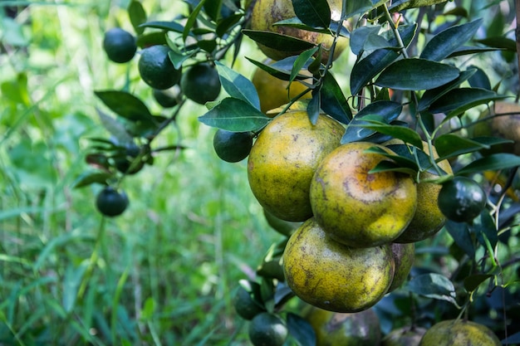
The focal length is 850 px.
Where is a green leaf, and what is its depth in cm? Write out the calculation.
Position in the image: (416, 75)
Edges: (375, 80), (458, 72)
Size in the image = √((458 - 375)² + (80 - 72)²) = 83 px
Actual size ≈ 5.7 cm
Distance from the camera = focal length × actual size / size in the image = 850 × 5.7 / 83 = 58.4 cm
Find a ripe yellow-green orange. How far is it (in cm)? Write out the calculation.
Position in the image: (336, 270)
Edges: (283, 255), (389, 286)
Size in the image = √((389 - 283)² + (286 - 255)²) = 110 px
Actual size ≈ 7.3 cm
Distance from the camera = focal length × actual size / size in the image = 850 × 7.3 / 110 = 56.4 cm
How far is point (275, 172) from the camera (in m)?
0.568
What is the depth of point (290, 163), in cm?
56.6
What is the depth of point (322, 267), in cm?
56.0
